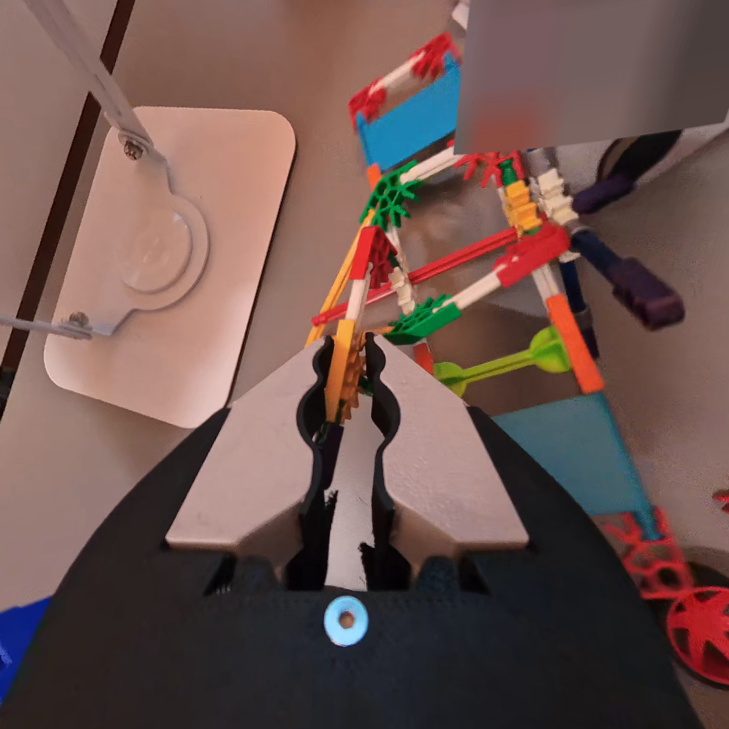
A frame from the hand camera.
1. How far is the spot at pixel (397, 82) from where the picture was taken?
21.5 cm
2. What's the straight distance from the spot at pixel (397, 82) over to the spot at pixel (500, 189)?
11.8 cm
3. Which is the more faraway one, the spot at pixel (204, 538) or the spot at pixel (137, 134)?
The spot at pixel (137, 134)
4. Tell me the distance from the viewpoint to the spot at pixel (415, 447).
8.2 cm
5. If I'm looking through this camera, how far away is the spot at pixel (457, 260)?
17.1 cm
